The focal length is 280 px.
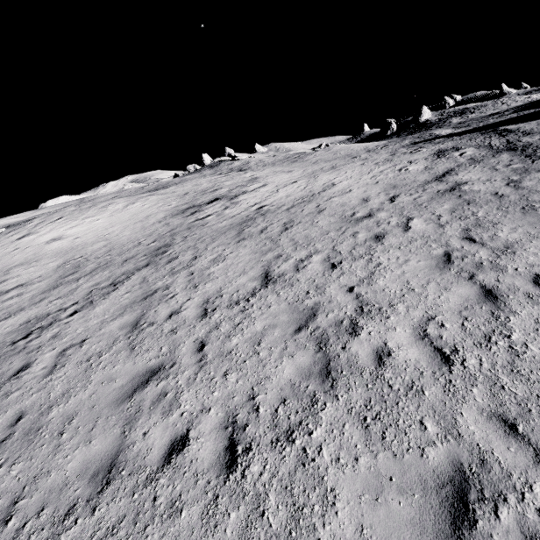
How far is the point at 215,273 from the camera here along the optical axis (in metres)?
10.1

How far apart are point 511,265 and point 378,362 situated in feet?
15.3

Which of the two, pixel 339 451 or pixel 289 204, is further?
pixel 289 204

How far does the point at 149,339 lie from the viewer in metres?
7.55

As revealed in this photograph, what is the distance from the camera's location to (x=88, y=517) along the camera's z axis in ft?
13.7

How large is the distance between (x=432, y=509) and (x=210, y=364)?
14.6 feet

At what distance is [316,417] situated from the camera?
4.74 m

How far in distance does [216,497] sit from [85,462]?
261cm

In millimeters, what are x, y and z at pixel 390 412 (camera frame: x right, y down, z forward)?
(1948, 2301, 4545)

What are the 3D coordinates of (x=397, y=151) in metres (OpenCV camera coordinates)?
(10.77, -10.04, 23.59)

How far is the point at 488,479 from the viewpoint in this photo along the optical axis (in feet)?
11.7

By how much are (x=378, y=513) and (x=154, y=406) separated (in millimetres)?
4249

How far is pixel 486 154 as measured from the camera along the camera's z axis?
1556 centimetres

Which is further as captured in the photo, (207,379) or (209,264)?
(209,264)

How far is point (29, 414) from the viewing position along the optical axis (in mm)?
6209

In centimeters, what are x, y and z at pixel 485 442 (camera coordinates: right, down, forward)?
(300, 240, 392)

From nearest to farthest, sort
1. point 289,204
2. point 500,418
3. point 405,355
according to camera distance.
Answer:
point 500,418 → point 405,355 → point 289,204

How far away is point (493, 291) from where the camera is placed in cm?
634

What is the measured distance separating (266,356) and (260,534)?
2949mm

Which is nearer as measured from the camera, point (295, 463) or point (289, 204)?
point (295, 463)

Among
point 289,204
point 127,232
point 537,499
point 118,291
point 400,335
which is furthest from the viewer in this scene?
point 127,232

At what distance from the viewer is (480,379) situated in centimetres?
469

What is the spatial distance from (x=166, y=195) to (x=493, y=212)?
20863 mm
